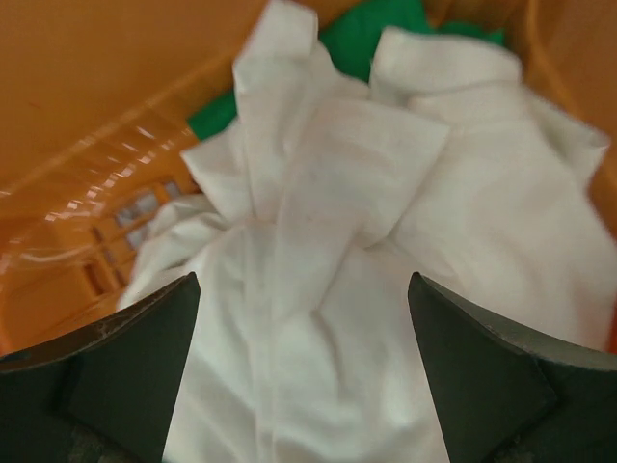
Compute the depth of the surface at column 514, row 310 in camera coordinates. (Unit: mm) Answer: 177 mm
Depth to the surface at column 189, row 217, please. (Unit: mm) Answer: 210 mm
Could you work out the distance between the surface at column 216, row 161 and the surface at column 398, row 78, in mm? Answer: 99 mm
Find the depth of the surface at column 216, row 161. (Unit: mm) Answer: 193 mm
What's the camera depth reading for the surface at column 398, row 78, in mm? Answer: 181 mm
